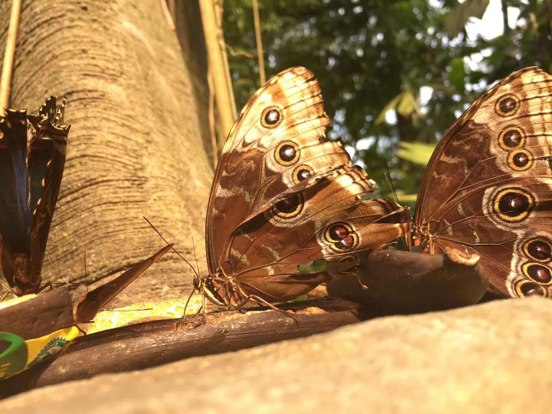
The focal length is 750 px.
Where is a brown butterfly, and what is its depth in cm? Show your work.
Position in the image: (289, 201)
Opposite edges: (274, 301), (307, 70)
Size in the image = √((307 - 274)² + (301 - 70)²) = 233 px
True size ≈ 7.0 cm
Depth = focal length · true size / size in the image = 750 · 7.0 / 233 = 22.5 cm
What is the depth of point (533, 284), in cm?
21.9
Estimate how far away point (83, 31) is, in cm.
29.9
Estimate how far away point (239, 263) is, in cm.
22.5
